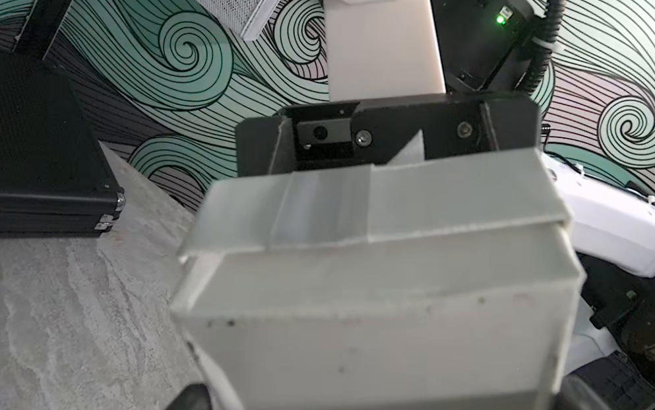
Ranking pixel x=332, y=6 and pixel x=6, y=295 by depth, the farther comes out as pixel x=6, y=295.
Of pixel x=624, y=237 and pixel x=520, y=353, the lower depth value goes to pixel x=520, y=353.
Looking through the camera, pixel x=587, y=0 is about 58.7 cm away.
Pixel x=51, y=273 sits 53.9 cm from the camera.
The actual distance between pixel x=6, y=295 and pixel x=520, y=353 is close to 54.1 cm.
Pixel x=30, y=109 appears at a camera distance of 60.5 cm.
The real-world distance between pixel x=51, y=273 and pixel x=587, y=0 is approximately 76.7 cm.
